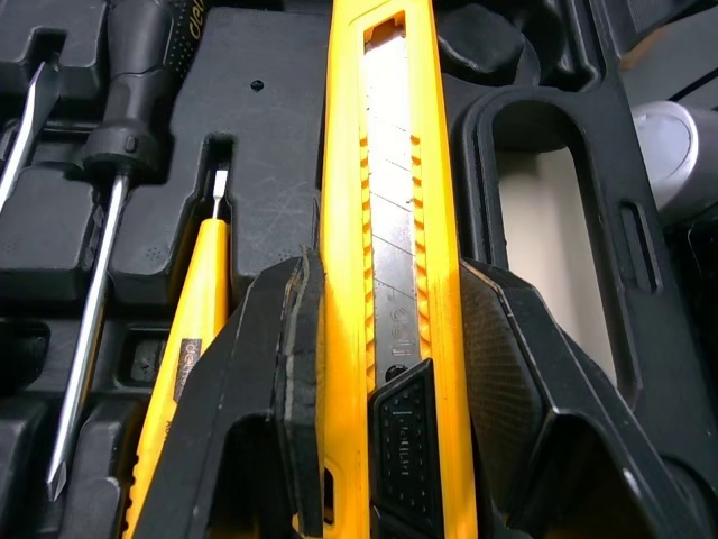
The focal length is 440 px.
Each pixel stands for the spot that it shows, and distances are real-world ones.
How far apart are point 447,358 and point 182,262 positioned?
2.60 inches

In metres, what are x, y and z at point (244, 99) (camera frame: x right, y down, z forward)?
(-0.032, -0.046, 0.118)

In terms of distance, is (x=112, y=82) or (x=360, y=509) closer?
(x=360, y=509)

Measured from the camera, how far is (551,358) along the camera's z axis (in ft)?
0.21

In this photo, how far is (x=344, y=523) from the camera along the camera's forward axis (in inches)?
3.14

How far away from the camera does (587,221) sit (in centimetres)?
11.4

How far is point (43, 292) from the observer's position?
0.10 metres

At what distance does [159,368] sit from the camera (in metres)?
0.10

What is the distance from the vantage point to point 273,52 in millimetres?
123

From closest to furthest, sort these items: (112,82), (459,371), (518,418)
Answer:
(518,418), (459,371), (112,82)

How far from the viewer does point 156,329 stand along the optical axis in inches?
4.27

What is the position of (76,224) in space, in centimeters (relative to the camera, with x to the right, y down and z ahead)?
(-6.8, -1.1, 10.3)

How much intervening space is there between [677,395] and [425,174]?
0.251ft

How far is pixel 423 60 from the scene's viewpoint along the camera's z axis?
0.11m

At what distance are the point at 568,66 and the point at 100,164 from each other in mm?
132

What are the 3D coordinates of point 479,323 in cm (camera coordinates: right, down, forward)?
(2.2, 1.0, 8.3)

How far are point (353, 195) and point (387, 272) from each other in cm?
1.9

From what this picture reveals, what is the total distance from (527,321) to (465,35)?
10.0cm

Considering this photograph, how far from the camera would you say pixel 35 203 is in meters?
0.10

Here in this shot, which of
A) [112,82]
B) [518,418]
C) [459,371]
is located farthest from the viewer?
[112,82]

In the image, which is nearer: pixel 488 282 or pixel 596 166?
pixel 488 282

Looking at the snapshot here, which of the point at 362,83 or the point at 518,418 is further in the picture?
the point at 362,83

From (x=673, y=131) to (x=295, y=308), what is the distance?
1.112 ft
